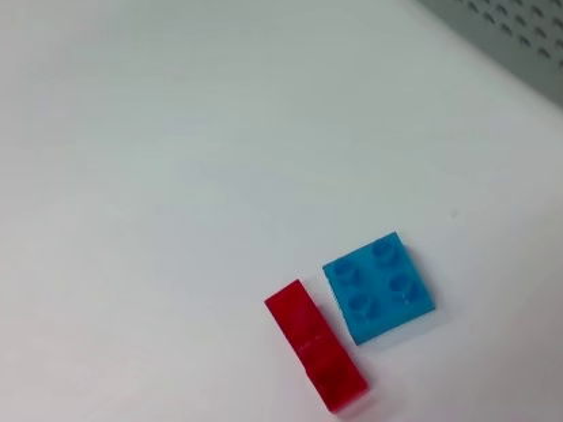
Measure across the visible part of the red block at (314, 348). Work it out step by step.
Physical size ≈ 1.5 cm
Opposite edges: (298, 359), (335, 335)
Apparent size = sqrt((335 - 298)^2 + (359 - 335)^2) = 44 px
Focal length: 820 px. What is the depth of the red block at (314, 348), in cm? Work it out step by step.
Depth = focal length * physical size / apparent size = 820 * 1.5 / 44 = 28.0 cm
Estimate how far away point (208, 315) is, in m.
0.330
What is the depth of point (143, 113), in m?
0.430
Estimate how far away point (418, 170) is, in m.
0.340
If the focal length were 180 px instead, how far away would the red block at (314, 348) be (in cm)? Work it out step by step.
Depth = focal length * physical size / apparent size = 180 * 1.5 / 44 = 6.1 cm
